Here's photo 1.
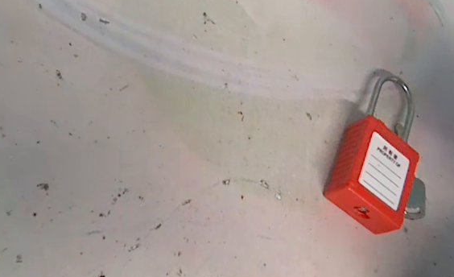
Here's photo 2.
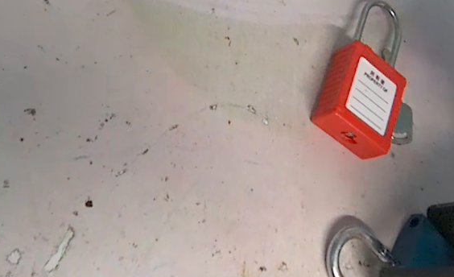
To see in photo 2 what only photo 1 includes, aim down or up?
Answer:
up
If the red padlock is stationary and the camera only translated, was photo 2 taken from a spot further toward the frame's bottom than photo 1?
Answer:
yes
